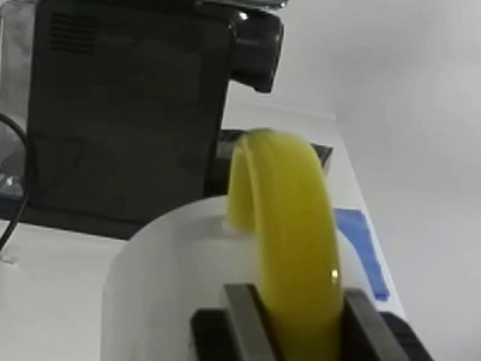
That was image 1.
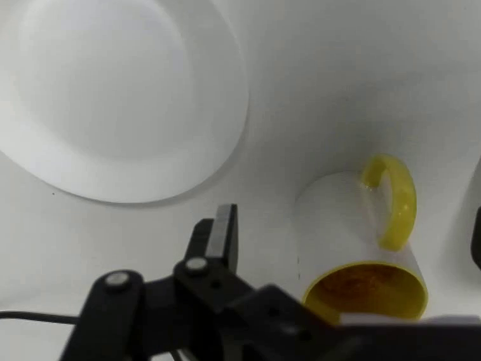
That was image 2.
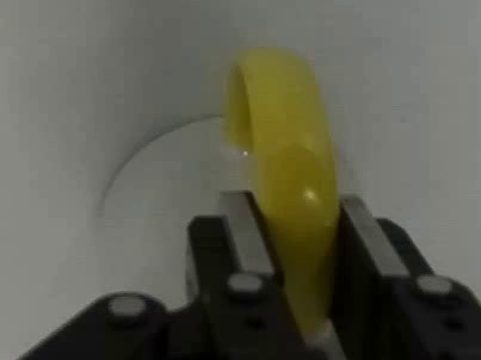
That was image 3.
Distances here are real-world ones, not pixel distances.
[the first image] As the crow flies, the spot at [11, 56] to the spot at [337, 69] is 79 cm.
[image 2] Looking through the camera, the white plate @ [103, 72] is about 30 cm away.
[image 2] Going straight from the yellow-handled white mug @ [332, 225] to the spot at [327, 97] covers 9 cm.
